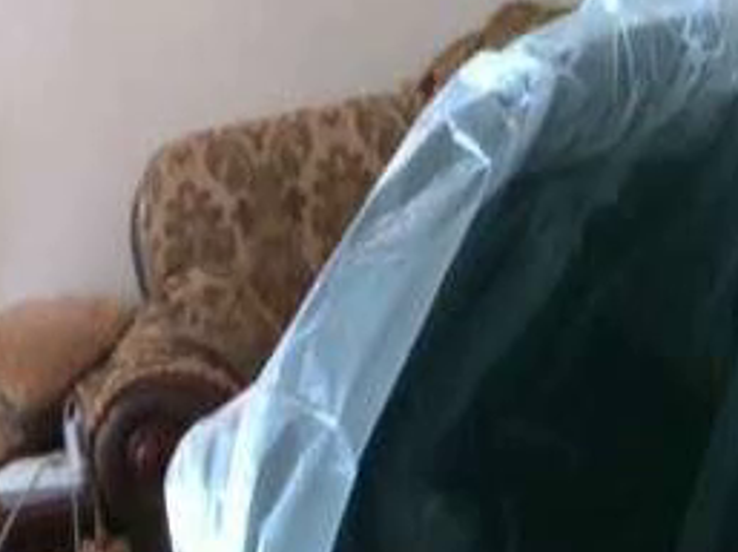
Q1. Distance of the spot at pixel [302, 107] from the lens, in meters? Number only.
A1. 2.5

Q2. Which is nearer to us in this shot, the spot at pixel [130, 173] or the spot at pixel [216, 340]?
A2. spot at pixel [216, 340]

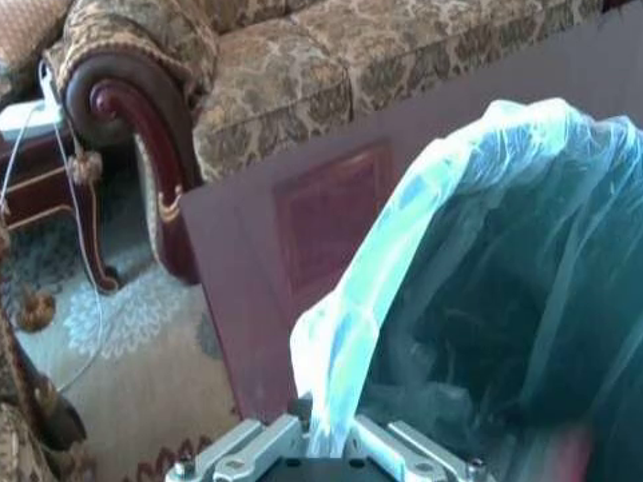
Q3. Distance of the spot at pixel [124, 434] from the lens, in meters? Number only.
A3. 1.2

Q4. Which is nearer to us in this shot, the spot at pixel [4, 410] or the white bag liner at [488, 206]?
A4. white bag liner at [488, 206]

